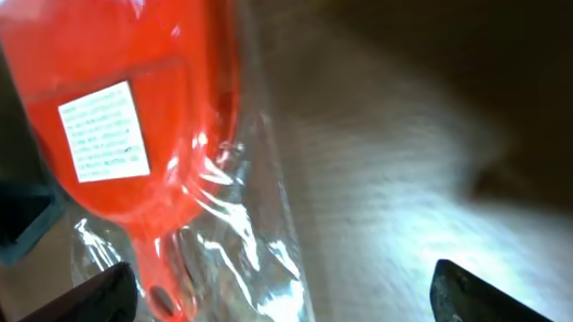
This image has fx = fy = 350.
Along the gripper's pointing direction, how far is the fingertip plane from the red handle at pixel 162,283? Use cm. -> About 9.0 cm.
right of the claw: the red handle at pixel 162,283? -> No.
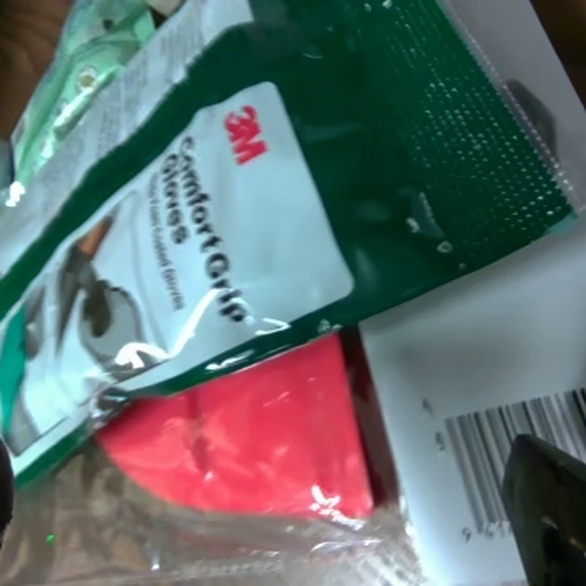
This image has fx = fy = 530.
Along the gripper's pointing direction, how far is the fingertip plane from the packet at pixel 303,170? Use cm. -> About 4.5 cm.
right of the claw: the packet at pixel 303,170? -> Yes.
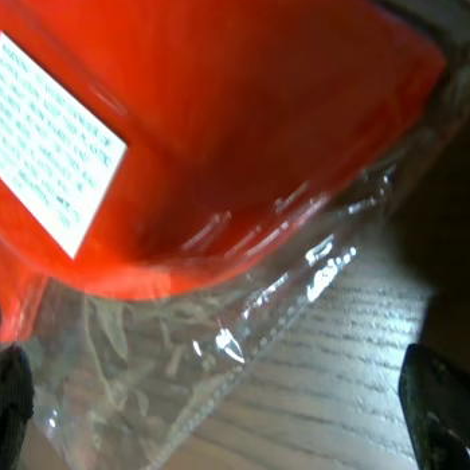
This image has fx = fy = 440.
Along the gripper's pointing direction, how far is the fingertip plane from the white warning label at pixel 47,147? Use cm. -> About 5.6 cm.
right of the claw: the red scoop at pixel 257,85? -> Yes.
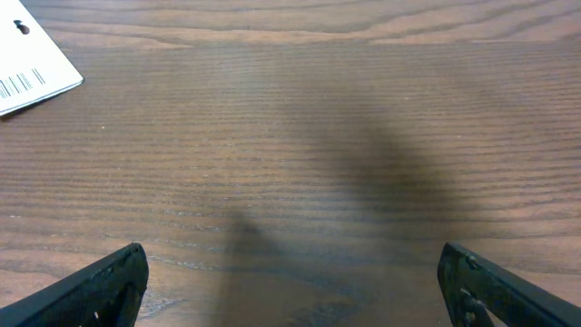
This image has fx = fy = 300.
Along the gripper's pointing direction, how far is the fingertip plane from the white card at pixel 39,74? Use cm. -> About 15.3 cm.
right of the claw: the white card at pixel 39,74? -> No.
